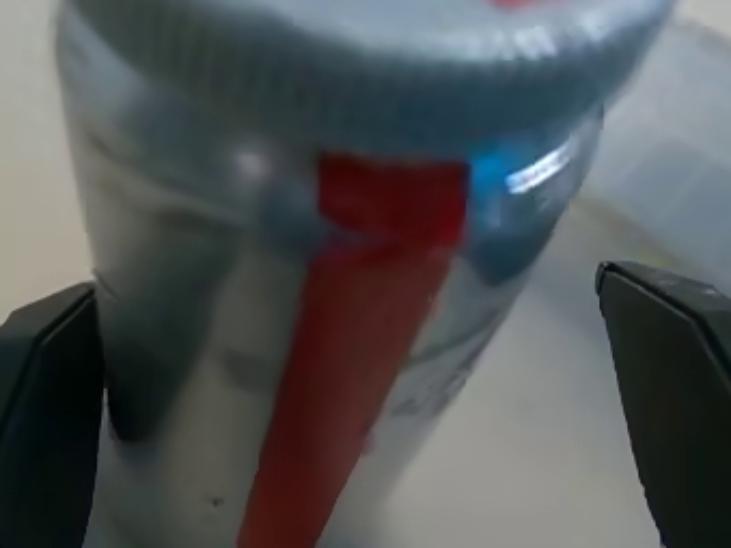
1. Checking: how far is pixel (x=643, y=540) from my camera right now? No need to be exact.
15 cm
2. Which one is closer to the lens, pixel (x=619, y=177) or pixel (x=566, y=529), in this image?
pixel (x=566, y=529)
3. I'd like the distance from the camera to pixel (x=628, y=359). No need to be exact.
11 cm
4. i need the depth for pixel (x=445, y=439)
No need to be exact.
16 cm
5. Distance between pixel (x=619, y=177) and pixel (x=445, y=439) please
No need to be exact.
9 cm
